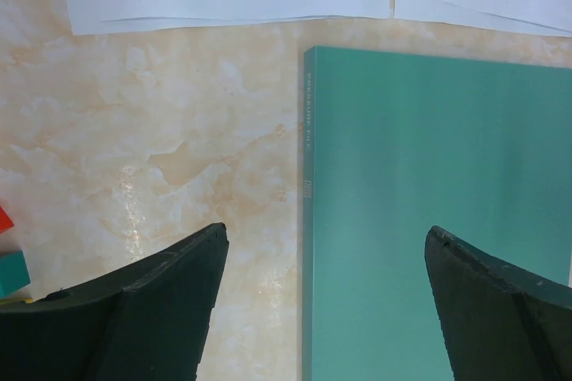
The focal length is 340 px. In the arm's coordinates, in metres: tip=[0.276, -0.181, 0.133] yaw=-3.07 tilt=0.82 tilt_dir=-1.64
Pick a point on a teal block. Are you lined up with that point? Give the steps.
Teal block: pixel (4, 275)
Where the gripper would land if lowered straight down: (300, 205)
Gap right in the image: about -0.199 m
Gap up in the image: about -0.042 m
Image right, in the arm's axes = (cos(yaw), sin(yaw)) = (cos(-3.07), sin(-3.07)) = (-0.997, -0.072)
Image up, in the arm's axes = (-sin(yaw), cos(yaw)) = (0.072, -0.997)
Move = gap right * image right + gap up * image up = -0.199 * (-0.997, -0.072) + (-0.042) * (0.072, -0.997) = (0.195, 0.056) m
Target = tip + move = (0.276, -0.181) + (0.195, 0.056) = (0.471, -0.125) m
Length of the move = sqrt(0.195^2 + 0.056^2) = 0.203 m
Lined up (within 0.02 m)? 0.203 >= 0.02, so no
